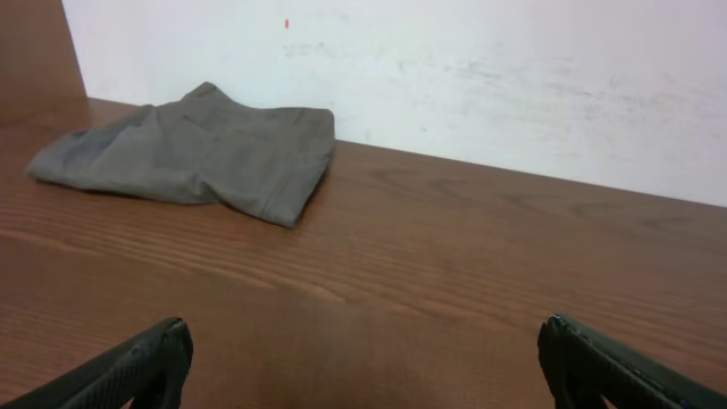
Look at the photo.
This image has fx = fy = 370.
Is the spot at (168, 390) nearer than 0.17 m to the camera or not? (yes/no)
Yes
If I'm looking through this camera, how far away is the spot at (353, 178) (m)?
It's 0.508 m away.
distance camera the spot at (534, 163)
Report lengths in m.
Around 0.585 m.
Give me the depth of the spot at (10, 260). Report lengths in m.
Close to 0.310 m.
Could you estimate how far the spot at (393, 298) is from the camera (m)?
0.331 m, roughly.
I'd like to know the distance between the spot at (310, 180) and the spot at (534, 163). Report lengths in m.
About 0.369 m apart.
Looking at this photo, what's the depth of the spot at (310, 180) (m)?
Its depth is about 0.428 m.
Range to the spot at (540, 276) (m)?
It's roughly 0.383 m from the lens.
